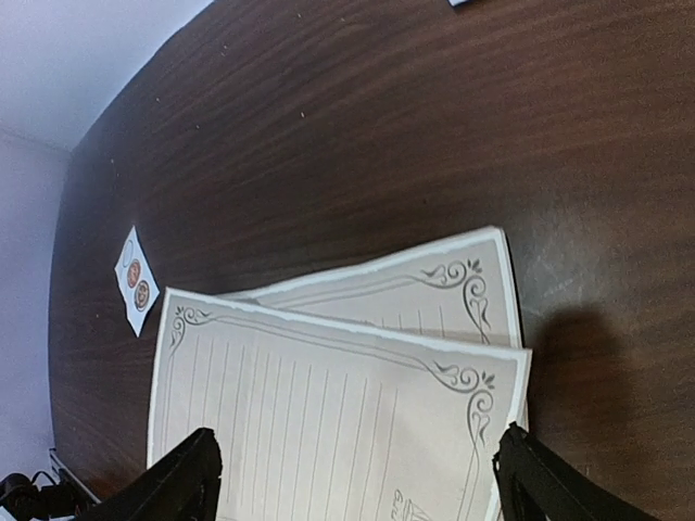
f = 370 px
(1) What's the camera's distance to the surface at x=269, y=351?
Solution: approx. 0.231 m
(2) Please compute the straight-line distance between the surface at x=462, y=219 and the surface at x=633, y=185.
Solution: approx. 0.091 m
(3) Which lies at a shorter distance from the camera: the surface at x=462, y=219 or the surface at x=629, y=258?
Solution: the surface at x=629, y=258
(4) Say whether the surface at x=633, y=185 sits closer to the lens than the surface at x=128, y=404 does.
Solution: yes
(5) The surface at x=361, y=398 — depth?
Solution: approx. 0.191 m
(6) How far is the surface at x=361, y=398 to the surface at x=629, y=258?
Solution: approx. 0.154 m
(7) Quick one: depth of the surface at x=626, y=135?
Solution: approx. 0.140 m
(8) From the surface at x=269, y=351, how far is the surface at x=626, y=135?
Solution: approx. 0.242 m
